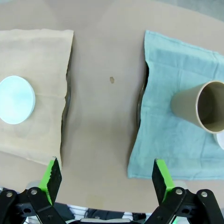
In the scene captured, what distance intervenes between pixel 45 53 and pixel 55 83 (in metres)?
0.075

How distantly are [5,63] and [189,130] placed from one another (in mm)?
481

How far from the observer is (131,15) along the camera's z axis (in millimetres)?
384

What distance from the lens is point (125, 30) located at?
0.389m

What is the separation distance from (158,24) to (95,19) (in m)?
0.158

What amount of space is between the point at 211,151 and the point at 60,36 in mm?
464

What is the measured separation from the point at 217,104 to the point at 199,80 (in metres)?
0.081

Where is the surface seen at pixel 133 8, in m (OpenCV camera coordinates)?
(0.059, -0.267, 0.382)

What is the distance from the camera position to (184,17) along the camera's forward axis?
1.219ft

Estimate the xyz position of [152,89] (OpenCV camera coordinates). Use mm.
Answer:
(91, -50, 370)

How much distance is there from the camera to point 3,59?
357 mm

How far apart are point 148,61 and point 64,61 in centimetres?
18.9

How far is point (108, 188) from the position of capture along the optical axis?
0.420m

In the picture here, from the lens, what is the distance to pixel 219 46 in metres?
0.367

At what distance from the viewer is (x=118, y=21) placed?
38.7 cm

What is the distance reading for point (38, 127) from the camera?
0.371m

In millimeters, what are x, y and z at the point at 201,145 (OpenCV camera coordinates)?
(223, 79, 378)

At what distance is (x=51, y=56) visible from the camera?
359mm
